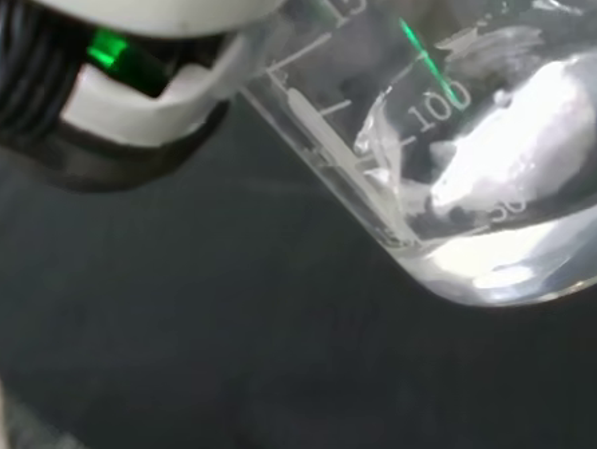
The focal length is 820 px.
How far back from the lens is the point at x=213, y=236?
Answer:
39.1 centimeters
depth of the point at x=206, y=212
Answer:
40.8 centimeters
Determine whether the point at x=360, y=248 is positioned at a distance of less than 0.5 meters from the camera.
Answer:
yes
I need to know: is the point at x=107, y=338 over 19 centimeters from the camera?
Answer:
yes
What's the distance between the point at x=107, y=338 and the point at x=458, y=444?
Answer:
18.1 centimeters
